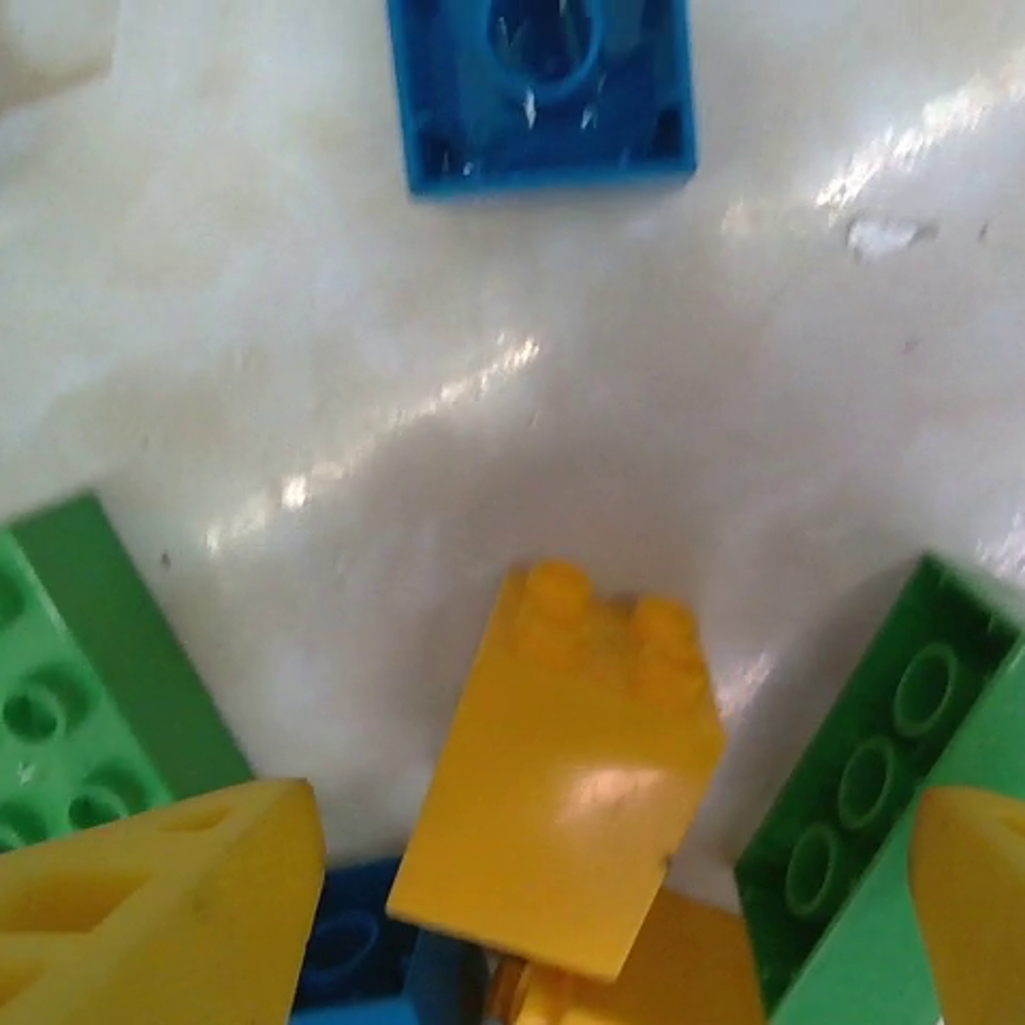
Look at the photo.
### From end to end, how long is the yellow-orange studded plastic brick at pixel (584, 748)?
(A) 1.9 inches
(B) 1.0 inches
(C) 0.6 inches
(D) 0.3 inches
A

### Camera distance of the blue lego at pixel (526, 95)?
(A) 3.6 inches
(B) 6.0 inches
A

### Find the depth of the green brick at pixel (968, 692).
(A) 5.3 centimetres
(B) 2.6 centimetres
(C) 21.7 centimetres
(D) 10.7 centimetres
D

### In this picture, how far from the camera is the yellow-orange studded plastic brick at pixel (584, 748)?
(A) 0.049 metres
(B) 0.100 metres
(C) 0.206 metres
B

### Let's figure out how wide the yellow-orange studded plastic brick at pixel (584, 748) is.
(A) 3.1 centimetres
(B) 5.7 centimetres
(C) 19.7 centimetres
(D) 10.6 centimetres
A

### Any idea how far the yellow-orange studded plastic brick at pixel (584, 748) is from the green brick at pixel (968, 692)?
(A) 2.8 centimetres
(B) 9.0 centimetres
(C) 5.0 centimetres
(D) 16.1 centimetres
C

